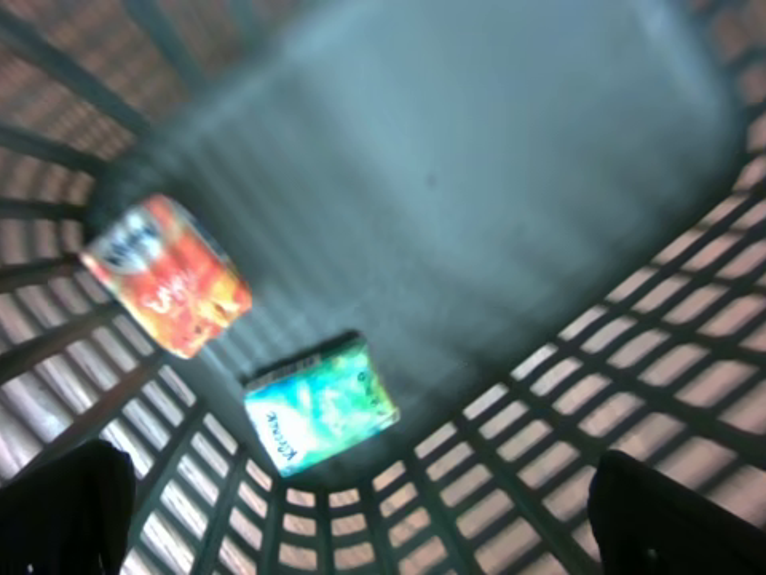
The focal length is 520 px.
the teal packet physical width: 7.2 centimeters
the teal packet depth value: 28.4 centimeters
